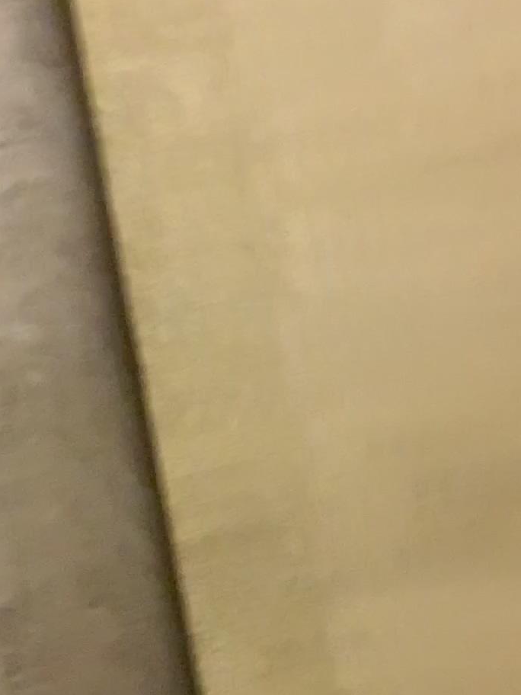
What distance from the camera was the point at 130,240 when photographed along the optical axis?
81.2 inches

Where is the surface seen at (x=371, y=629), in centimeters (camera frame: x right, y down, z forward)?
(20, 50, 215)

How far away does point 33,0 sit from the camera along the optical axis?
7.46 ft

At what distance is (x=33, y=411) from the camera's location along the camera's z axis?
230 centimetres

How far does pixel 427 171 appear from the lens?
2.14 m

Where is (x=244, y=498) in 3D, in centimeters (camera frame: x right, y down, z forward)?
(-3, 26, 211)

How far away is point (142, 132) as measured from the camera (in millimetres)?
2061

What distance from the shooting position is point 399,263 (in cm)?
213

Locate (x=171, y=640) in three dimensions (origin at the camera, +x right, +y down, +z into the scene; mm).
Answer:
(-166, 543, 2223)

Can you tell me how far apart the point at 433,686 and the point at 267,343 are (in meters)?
0.69

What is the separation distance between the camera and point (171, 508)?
2.09m

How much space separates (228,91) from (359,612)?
93 centimetres

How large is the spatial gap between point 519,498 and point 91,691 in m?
0.90

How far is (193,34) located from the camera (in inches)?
81.5

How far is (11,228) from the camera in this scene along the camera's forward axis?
2.28 metres
